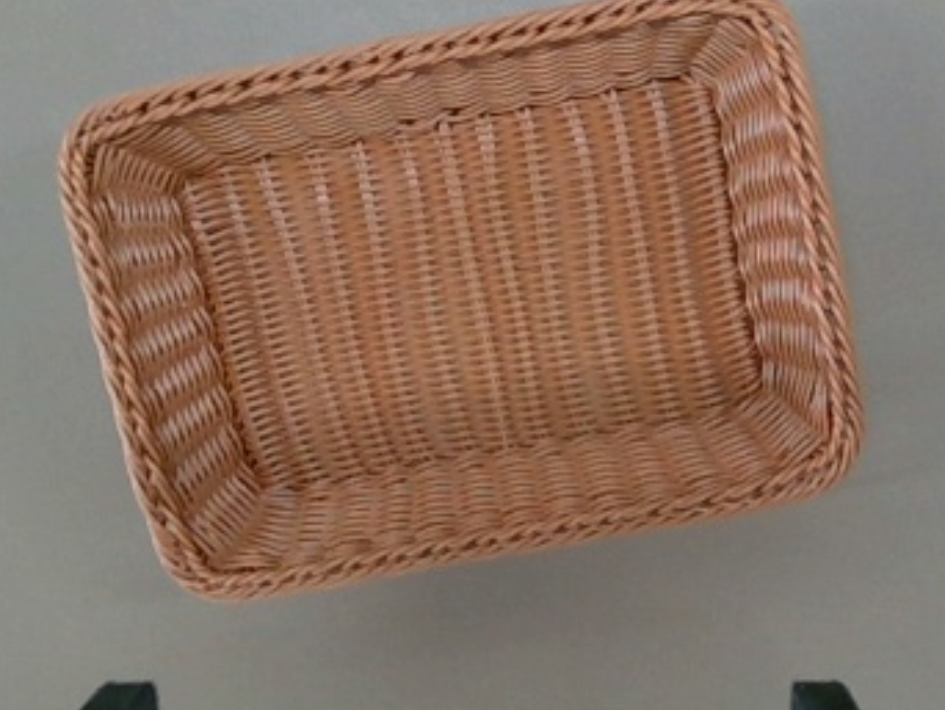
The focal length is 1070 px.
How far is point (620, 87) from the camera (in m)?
0.530
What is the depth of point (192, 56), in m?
0.535
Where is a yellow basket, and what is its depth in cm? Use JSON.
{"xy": [490, 288], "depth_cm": 54.4}
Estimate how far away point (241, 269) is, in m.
0.542
